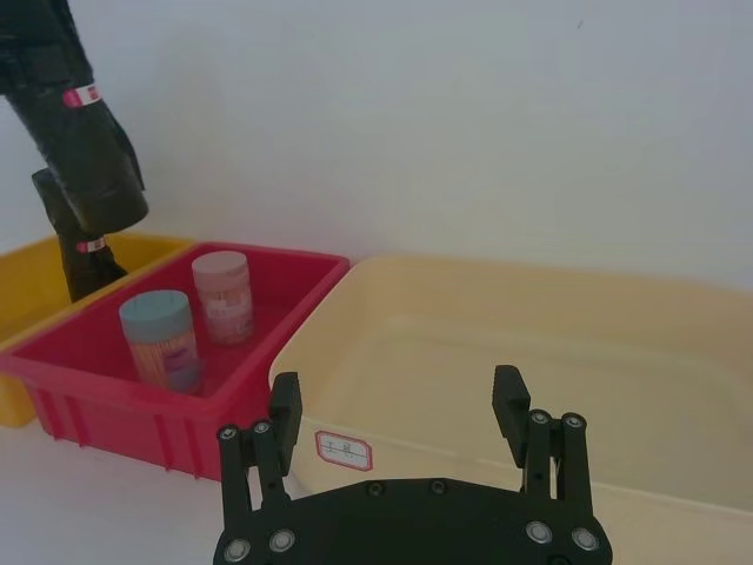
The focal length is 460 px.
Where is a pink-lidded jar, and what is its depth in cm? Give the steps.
Location: (220, 271)
Edges: (217, 252), (235, 343)
Size in the image = √((235 - 217)² + (343 - 252)²) = 93 px
Real size ≈ 8.7 cm
Distance from the camera = focal length · real size / size in the image = 460 · 8.7 / 93 = 43.0 cm
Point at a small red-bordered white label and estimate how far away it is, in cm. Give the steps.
Location: (338, 450)
Edges: (316, 444), (372, 458)
Size in the image = √((372 - 316)² + (458 - 444)²) = 58 px
Real size ≈ 3.0 cm
Distance from the camera = focal length · real size / size in the image = 460 · 3.0 / 58 = 23.8 cm
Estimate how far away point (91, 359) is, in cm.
37.3
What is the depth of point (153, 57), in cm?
44.7
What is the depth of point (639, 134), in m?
0.366
